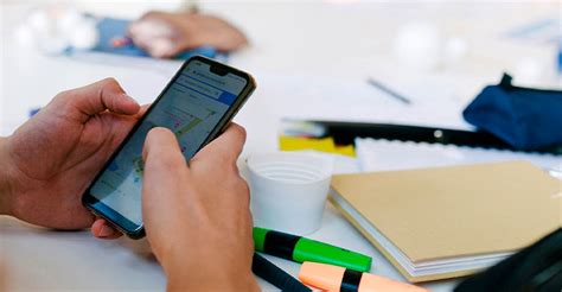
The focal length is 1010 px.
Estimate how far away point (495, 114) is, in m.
0.98
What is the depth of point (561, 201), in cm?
80.1
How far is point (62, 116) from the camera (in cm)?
75.5
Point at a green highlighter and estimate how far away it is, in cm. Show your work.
Location: (307, 249)
Edges: (254, 237), (370, 264)
Span in the image = √((370 - 254)² + (264 - 237)²) = 119 px
Actual span ≈ 8.7 cm
Depth = focal length · actual span / span in the image = 1010 · 8.7 / 119 = 73.8 cm
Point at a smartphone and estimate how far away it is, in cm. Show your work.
Location: (184, 118)
Edges: (99, 215), (231, 68)
Span in the image = √((231 - 99)² + (215 - 68)²) = 198 px
Actual span ≈ 14.7 cm
Depth = focal length · actual span / span in the image = 1010 · 14.7 / 198 = 75.0 cm
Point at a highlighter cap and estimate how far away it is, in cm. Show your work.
Location: (330, 255)
Edges: (295, 248), (370, 264)
Span in the image = √((370 - 295)² + (264 - 248)²) = 77 px
Actual span ≈ 5.5 cm
Depth = focal length · actual span / span in the image = 1010 · 5.5 / 77 = 72.1 cm
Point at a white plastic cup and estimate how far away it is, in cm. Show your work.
Location: (288, 190)
Edges: (272, 153), (308, 233)
Span in the image = √((308 - 272)² + (233 - 153)²) = 88 px
Actual span ≈ 6.7 cm
Depth = focal length · actual span / span in the image = 1010 · 6.7 / 88 = 76.9 cm
